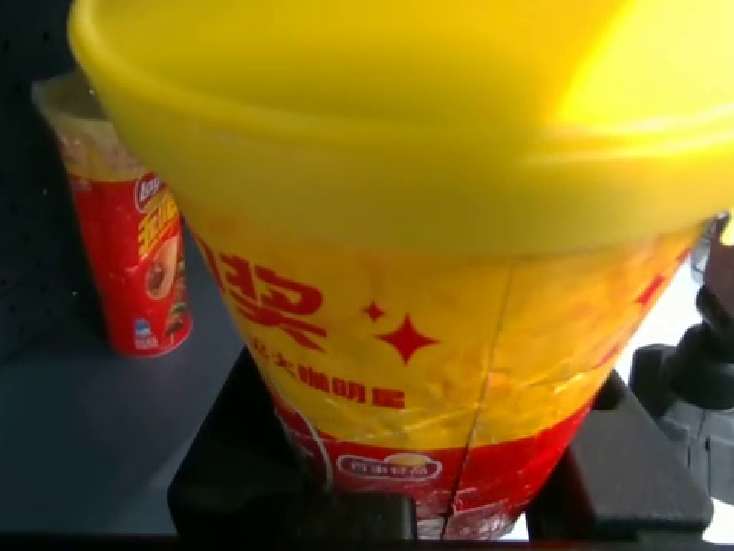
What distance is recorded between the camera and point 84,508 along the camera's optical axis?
11.42 inches

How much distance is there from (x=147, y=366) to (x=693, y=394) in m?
0.428

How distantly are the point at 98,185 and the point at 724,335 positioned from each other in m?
0.423

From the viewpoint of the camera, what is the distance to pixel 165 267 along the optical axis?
29.6 centimetres

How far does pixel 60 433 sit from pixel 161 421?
2.35 inches

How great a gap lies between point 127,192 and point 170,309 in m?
0.100

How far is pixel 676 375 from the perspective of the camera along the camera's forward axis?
16.23 inches

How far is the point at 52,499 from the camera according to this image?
28.9cm

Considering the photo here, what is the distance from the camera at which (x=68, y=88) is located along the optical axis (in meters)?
0.240

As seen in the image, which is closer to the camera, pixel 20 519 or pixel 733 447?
pixel 20 519

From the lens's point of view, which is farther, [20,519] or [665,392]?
[665,392]

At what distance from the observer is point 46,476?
0.297 metres

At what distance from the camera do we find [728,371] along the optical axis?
38.5 cm

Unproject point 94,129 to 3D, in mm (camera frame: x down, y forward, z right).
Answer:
(-63, 219, -119)

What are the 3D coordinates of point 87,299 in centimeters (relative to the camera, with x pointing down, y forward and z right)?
(1.9, 39.2, -21.8)

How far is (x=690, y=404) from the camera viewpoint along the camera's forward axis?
0.410 m

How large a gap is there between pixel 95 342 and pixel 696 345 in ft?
1.516

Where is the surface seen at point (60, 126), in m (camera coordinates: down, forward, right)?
(-0.065, 0.221, -0.135)

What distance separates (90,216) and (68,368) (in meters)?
0.154

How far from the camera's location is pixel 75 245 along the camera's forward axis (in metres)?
0.363
